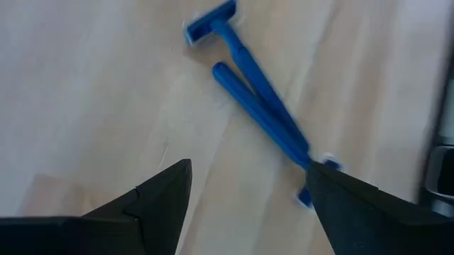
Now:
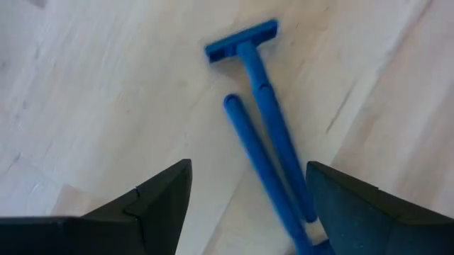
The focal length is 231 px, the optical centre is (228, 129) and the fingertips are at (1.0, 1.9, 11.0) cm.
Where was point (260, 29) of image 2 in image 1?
[226, 6]
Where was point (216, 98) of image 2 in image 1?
[192, 79]
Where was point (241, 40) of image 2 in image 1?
[213, 17]
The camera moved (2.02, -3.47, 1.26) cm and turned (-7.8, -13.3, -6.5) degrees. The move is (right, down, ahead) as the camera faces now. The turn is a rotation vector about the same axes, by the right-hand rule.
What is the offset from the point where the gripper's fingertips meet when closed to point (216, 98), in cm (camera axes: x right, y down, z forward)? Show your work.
Match in image 1: (192, 79)
Lens distortion: small
With the camera's turn undone = (192, 79) rotated by (7.8, 13.3, 6.5) degrees = (253, 44)
Disparity in y = 44 - 98 = -54 px
Pixels from centre = 44 - 129 = -85 px
Depth = (focal length * move down - pixels from centre * move ahead) / disparity = (231 * (-3.47) - (-85) * 1.26) / (-54) = (-801.57 - (-107.1)) / (-54) = -694.47 / (-54) = 12.9 cm
Right of the camera = (x - centre x) * depth / focal length = (216 - 228) * 12.9 / 231 = -0.7 cm
Down from the camera = (y - centre y) * depth / focal length = (98 - 129) * 12.9 / 231 = -1.7 cm
From the fingertips = (right, down, depth) - fingertips = (-0.7, -1.7, 12.9) - (1.0, 1.9, 11.0) = (-1.7, -3.6, 1.9) cm
Would closing now pinch that exact spot? no
